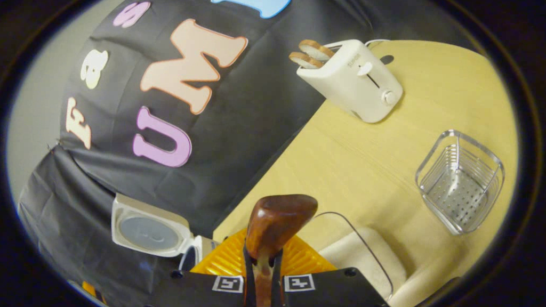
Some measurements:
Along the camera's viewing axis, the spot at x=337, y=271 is 0.065 m out.
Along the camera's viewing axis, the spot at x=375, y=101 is 0.267 m out.
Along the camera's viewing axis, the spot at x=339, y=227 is 0.261 m out.
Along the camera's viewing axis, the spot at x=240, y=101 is 0.559 m out.
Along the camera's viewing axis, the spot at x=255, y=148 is 0.662 m out.
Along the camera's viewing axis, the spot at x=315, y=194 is 0.362 m out.
